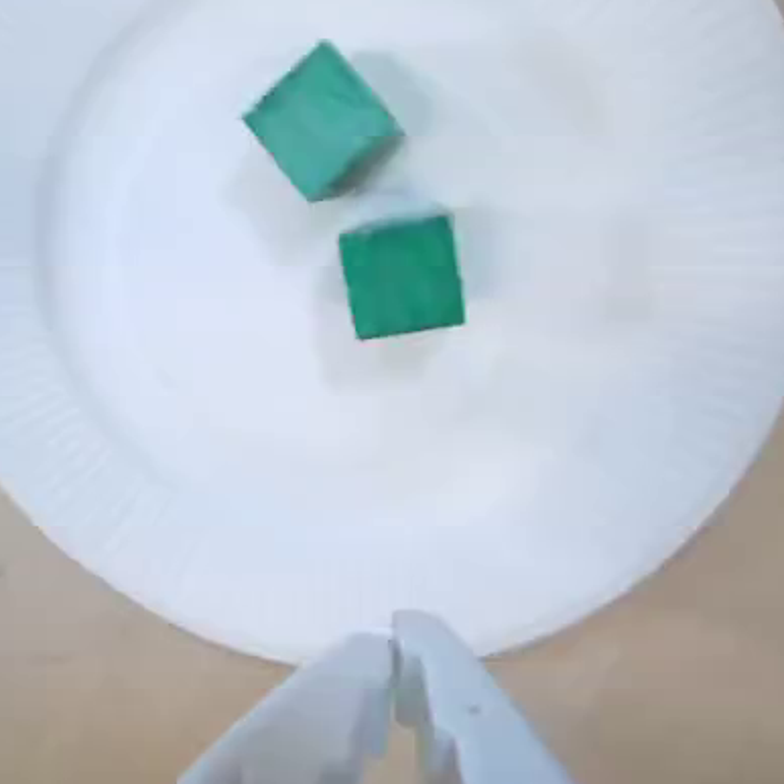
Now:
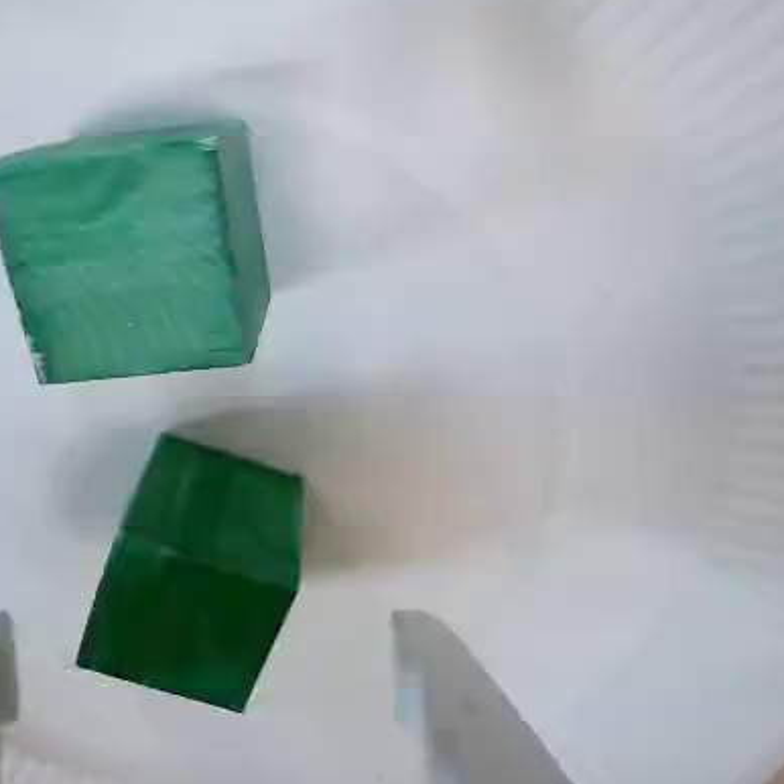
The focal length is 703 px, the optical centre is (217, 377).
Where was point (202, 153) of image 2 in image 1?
moved
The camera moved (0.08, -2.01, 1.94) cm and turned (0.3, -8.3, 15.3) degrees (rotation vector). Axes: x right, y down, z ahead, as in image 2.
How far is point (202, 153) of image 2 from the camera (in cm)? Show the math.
Same point in image 1: it moved, so can't triangulate
Estimated depth: about 8.1 cm
